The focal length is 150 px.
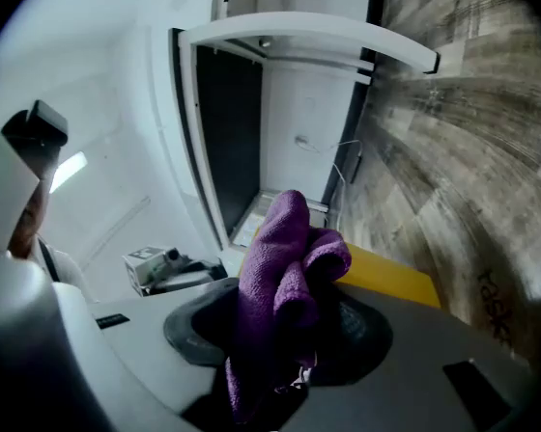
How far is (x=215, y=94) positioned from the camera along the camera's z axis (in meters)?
0.503

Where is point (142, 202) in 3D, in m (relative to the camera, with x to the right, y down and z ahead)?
(-2.707, -0.238, 2.539)

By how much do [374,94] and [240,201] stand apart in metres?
1.135

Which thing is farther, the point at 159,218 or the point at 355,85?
the point at 159,218

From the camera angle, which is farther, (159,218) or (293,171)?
(159,218)

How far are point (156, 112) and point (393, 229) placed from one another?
2291 millimetres

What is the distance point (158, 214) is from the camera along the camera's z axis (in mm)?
2961

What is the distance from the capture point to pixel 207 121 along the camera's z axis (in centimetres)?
53.1

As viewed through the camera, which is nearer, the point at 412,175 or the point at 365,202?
the point at 412,175

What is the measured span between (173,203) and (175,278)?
2773 mm

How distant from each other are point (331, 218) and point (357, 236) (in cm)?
58.7

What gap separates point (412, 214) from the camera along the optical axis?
24.2 cm

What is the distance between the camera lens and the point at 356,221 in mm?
580

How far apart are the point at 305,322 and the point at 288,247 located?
4.6cm

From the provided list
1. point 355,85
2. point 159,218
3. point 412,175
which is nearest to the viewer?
point 412,175

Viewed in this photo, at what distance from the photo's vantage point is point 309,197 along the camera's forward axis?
55.13 inches

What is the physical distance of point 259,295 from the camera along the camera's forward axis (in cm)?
7.7

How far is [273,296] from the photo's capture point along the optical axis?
7.8 centimetres

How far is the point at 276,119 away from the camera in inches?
38.75

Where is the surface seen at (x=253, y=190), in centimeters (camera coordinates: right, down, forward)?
(-15.7, -23.6, 133.1)

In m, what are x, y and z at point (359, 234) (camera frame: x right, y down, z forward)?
(0.350, 0.078, 0.516)

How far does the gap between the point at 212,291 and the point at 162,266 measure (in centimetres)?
19.4

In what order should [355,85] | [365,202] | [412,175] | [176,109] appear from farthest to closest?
[355,85] → [365,202] → [176,109] → [412,175]
